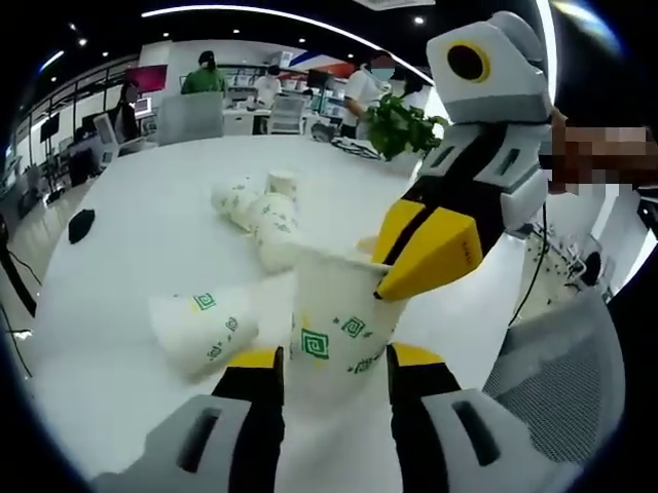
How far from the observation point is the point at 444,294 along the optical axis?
0.982ft

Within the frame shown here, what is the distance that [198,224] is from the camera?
1.031ft

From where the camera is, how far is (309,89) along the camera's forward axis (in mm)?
3638

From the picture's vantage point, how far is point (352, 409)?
15.4 centimetres

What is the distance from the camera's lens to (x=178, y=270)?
9.07 inches

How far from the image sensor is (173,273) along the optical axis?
8.82 inches

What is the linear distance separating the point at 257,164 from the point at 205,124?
0.932m

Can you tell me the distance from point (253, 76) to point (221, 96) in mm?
3512

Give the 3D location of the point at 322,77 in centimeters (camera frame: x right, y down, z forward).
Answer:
(-21.9, -299.8, 302.6)

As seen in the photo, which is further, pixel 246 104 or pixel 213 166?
pixel 246 104

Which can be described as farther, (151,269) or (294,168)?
(294,168)

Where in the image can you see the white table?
(133,204)

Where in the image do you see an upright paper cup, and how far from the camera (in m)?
[335, 314], 0.108 m

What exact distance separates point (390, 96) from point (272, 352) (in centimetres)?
93.6

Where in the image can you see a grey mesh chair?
[559, 379]

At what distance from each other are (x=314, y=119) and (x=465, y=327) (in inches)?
124.81

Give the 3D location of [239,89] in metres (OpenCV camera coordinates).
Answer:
(-1.940, -3.154, 3.250)

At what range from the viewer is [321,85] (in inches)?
123.02

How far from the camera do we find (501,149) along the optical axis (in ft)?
0.277

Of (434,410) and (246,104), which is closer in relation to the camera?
(434,410)
